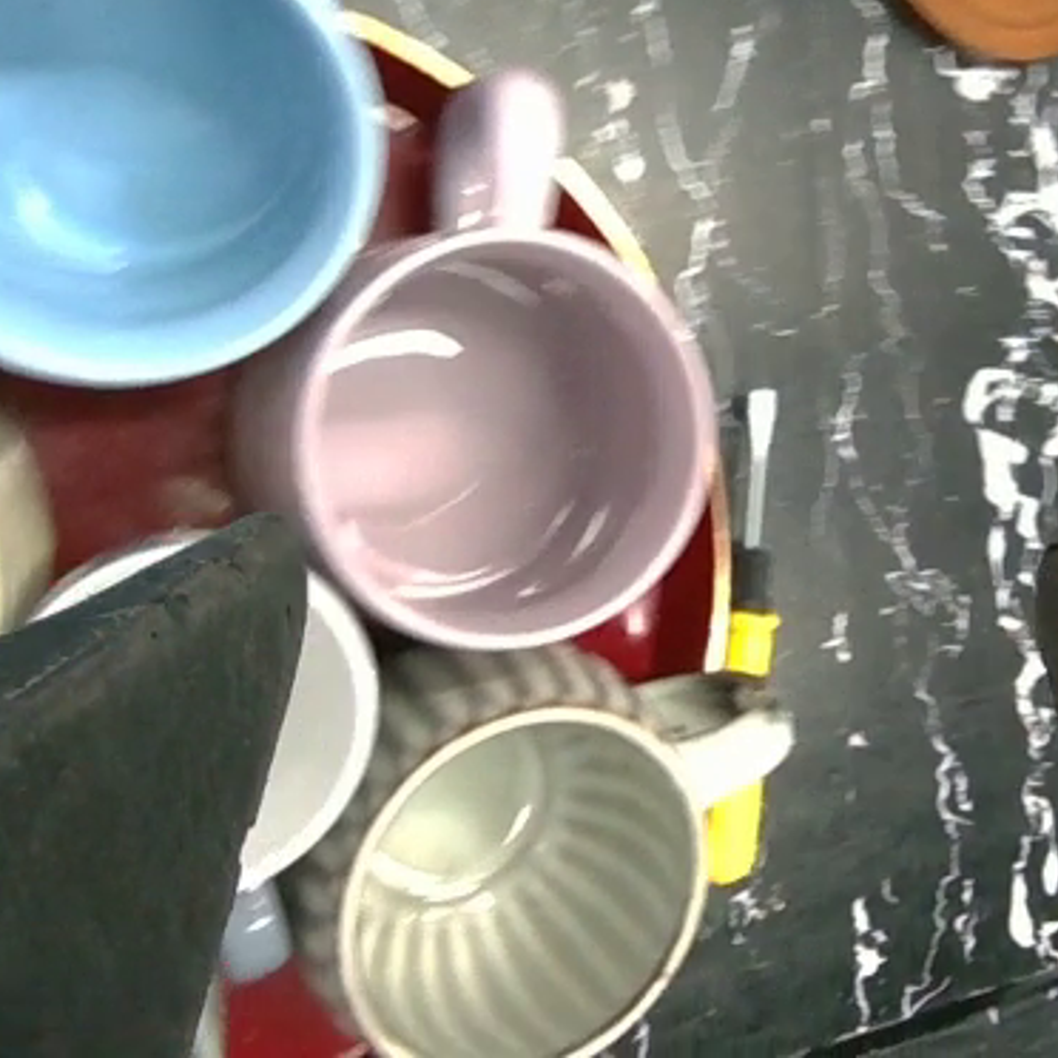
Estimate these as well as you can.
Does the mauve mug @ (x=479, y=416) measure more than 0.054 m in width?

yes

In the wrist camera image, does the light blue mug @ (x=92, y=174) need to be moved right or left to be at the mauve mug @ (x=479, y=416)?

right

Considering only the image's vertical axis, to reach the light blue mug @ (x=92, y=174), which way does the mauve mug @ (x=479, y=416) need to move?

up

